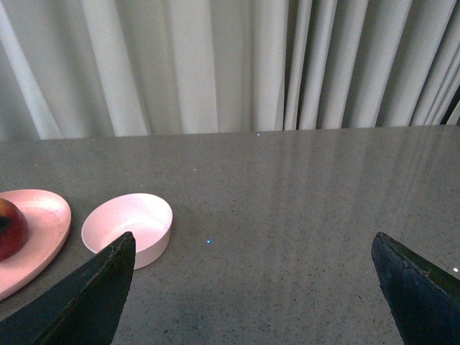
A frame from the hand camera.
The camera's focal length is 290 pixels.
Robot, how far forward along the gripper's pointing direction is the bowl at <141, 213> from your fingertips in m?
About 0.274 m.

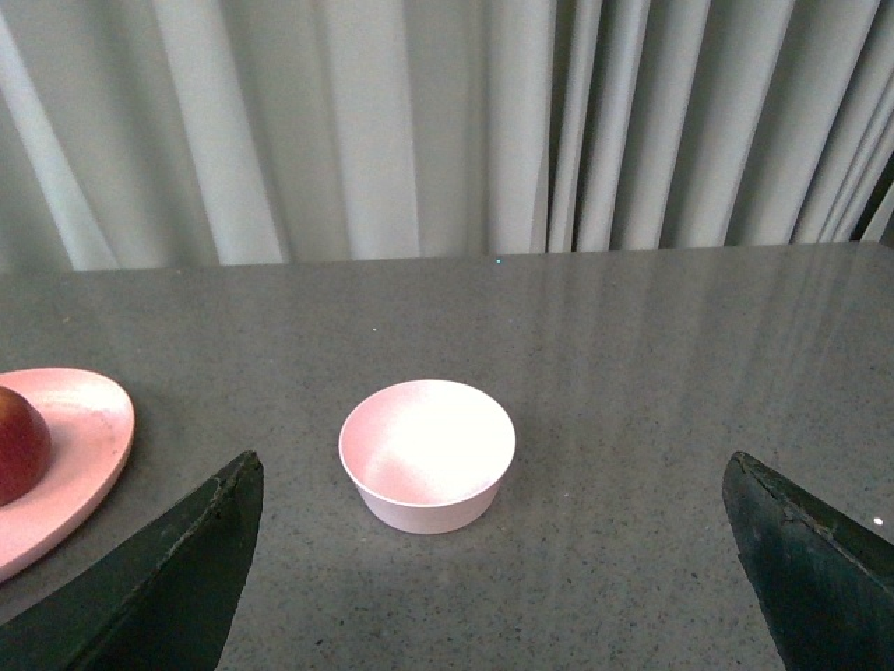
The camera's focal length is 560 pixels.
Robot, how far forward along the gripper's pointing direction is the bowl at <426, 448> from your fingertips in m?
About 0.259 m.

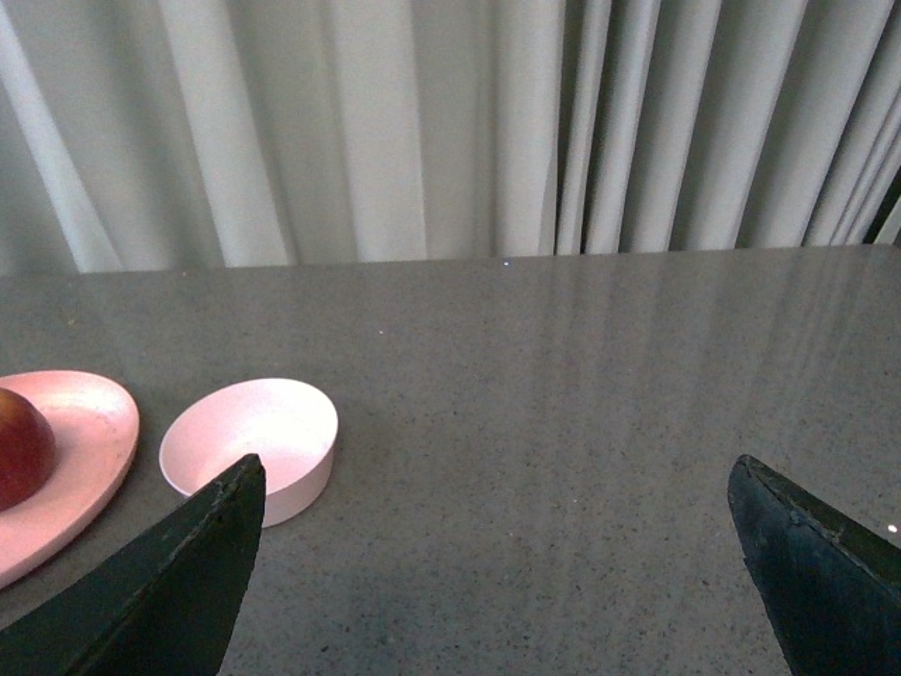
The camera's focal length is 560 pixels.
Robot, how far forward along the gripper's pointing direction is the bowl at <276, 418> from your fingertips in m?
About 0.275 m.

